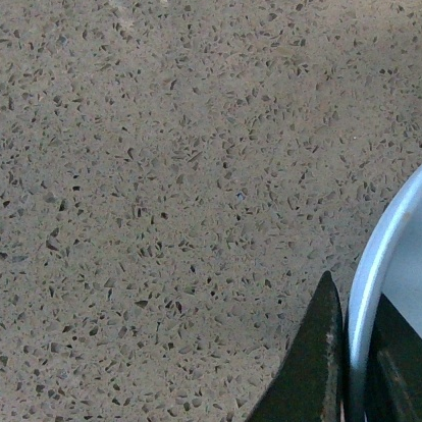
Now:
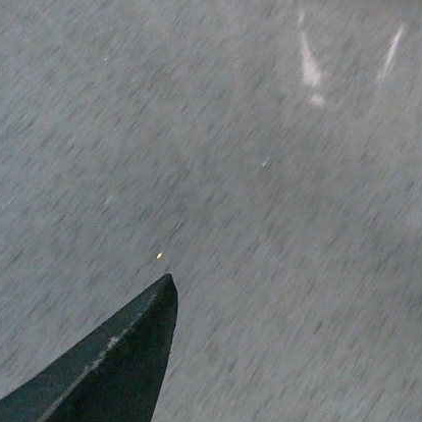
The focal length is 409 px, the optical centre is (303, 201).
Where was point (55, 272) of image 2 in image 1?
out of view
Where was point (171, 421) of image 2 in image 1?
out of view
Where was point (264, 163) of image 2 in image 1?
out of view
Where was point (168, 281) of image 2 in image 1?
on the gripper
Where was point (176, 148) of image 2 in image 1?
out of view
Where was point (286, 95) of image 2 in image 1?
out of view
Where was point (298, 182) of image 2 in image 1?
out of view
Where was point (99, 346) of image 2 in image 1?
on the gripper
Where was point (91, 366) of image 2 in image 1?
on the gripper
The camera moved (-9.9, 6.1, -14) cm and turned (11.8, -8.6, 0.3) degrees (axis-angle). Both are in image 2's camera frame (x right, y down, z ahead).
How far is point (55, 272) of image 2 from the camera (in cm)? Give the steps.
Match in image 1: out of view, so can't triangulate
Depth ≈ 24.5 cm
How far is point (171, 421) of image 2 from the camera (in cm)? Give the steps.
Match in image 1: out of view, so can't triangulate
Depth ≈ 21.4 cm
